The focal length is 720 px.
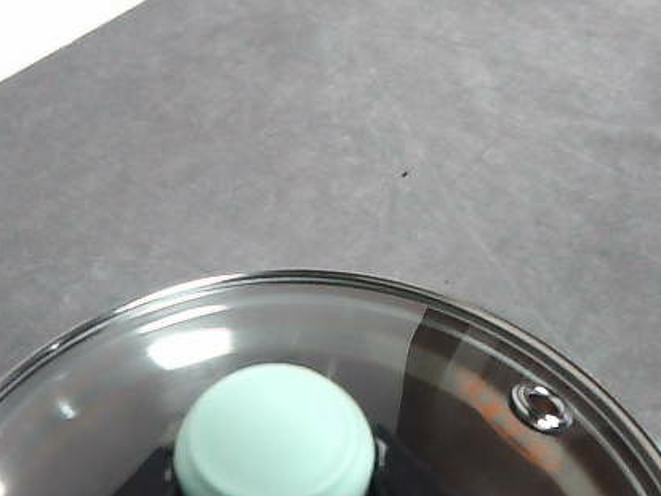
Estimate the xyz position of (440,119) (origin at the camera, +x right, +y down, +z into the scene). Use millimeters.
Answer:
(72, -85, 491)

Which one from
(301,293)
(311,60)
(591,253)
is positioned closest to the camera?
(301,293)

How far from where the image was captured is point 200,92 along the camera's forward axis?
1.661 ft

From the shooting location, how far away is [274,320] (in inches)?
7.20

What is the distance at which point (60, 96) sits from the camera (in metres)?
0.497

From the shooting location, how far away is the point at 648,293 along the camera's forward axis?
1.273 ft

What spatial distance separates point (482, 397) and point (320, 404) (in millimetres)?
66

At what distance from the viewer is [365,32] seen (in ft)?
1.858

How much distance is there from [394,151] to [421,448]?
324 millimetres

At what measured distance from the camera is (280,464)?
0.101 meters

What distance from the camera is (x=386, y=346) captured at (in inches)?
6.96

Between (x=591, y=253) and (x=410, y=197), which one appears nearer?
(x=591, y=253)

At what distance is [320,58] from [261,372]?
1.492ft

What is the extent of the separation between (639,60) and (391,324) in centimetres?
44.7

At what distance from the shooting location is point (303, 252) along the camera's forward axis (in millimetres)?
401

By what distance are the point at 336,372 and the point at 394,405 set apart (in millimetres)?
17

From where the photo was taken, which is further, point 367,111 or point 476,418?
point 367,111

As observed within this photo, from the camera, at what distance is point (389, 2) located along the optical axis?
0.600m

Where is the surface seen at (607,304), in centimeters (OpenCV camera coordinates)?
(14.0, 2.9, 38.2)

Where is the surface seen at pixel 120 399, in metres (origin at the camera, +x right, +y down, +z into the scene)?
(-0.049, 0.036, 0.167)

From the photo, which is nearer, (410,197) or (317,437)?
(317,437)

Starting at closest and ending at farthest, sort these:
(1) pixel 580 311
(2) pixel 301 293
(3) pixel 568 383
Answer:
(3) pixel 568 383 < (2) pixel 301 293 < (1) pixel 580 311

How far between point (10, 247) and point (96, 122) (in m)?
0.120
